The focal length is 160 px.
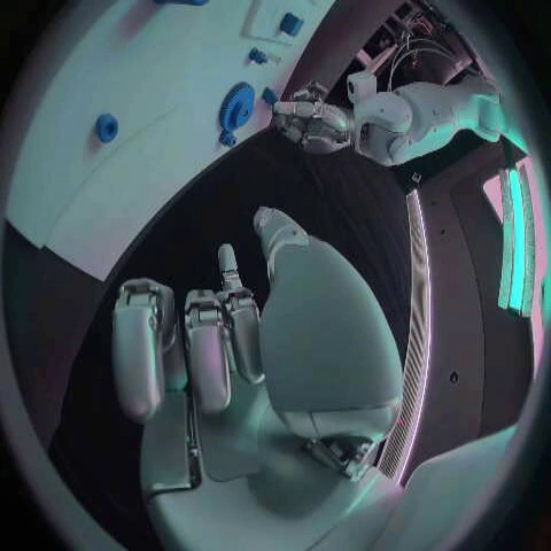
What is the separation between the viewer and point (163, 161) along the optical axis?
0.13 meters

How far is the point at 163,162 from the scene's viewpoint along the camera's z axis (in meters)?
0.13

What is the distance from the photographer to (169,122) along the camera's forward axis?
0.323 ft

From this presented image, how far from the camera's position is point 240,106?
0.15 meters

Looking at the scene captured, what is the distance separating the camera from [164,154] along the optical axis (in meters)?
0.12

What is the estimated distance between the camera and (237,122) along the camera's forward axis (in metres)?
0.16
